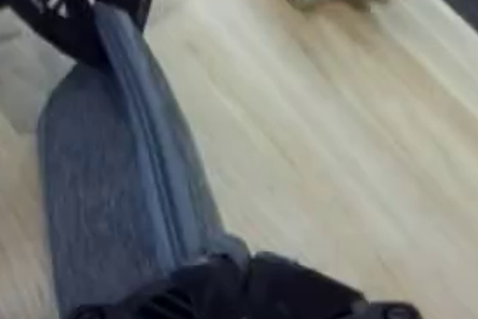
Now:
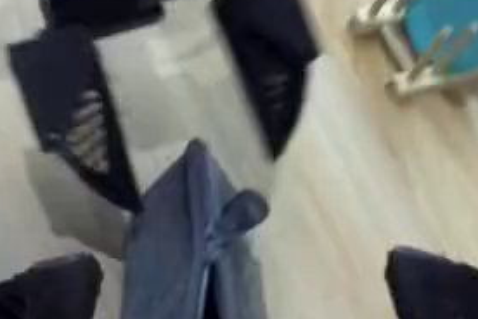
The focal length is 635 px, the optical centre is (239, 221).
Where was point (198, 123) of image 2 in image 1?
hidden
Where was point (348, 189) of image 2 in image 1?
[270, 88]
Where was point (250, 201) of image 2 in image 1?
moved
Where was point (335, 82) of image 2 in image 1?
out of view
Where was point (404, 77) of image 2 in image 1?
out of view
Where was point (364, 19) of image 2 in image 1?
out of view
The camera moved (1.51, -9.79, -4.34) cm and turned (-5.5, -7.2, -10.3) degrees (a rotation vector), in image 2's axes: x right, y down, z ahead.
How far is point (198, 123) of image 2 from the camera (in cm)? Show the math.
Match in image 1: hidden, so can't triangulate
Estimated depth ≈ 45.0 cm
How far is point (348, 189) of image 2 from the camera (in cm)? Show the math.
Match in image 1: (270, 88)
Lens distortion: small
With the camera's turn undone = (270, 88) rotated by (5.5, 7.2, 10.3) degrees = (382, 36)
Shift in y = 36 - 189 = -153 px
Pixels from centre = 36 - 221 = -185 px
Depth = (focal length · move down - pixels from centre · move ahead) / shift = (635 · (-9.79) - (-185) · (-4.34)) / (-153) = (-6216.65 - 802.9) / (-153) = -7019.55 / (-153) = 45.9 cm
